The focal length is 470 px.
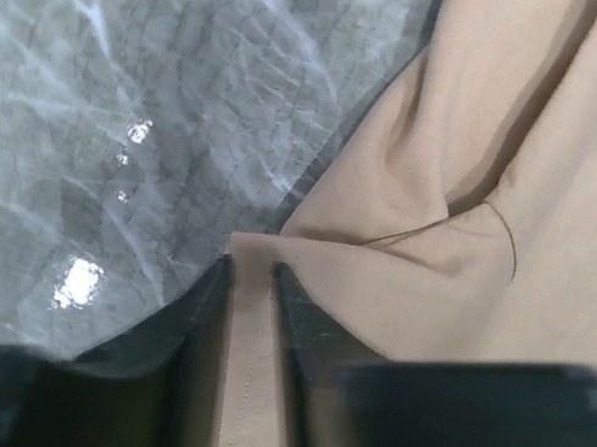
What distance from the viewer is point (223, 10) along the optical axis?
5.96 inches

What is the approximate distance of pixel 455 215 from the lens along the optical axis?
0.560 ft

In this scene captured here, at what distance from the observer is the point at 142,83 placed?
0.151 meters

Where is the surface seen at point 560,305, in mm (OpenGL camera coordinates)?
(114, -36, -212)

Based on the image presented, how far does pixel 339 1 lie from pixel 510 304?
0.141m

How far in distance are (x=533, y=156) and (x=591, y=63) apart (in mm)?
37

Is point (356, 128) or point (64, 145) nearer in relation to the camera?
point (64, 145)

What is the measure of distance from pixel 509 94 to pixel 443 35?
36 millimetres

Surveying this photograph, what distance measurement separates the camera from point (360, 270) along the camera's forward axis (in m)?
0.161

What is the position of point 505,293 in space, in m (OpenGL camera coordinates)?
(0.087, -0.029, -0.203)

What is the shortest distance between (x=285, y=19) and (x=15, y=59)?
0.286 feet

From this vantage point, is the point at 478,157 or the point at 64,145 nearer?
the point at 64,145

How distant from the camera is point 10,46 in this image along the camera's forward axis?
13.9 cm

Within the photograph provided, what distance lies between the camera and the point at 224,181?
16.4 cm

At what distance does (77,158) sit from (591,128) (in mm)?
179

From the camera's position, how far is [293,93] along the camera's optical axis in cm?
16.3

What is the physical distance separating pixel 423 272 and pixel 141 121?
10.9 cm

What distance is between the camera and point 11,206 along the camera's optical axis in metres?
0.149

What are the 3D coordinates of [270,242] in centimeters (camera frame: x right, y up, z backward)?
(-0.9, -0.6, -15.5)

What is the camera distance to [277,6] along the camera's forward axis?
15.5cm
